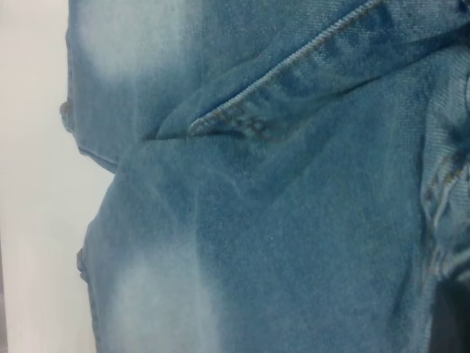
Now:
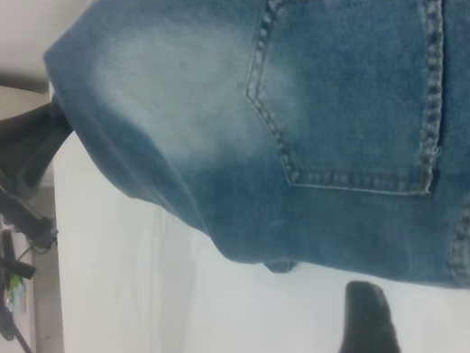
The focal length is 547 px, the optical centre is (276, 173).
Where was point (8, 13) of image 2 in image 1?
out of view
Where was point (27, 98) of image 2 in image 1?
out of view
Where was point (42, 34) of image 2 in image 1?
out of view
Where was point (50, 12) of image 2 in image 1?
out of view
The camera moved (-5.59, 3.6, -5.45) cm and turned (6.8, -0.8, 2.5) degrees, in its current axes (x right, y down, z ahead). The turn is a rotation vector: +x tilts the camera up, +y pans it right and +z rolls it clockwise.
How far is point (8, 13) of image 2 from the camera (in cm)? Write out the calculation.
Same point in image 1: out of view, so can't triangulate
Depth ≈ 82.1 cm
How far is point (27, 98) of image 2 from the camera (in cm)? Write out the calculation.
Same point in image 1: out of view, so can't triangulate
Depth ≈ 103.3 cm
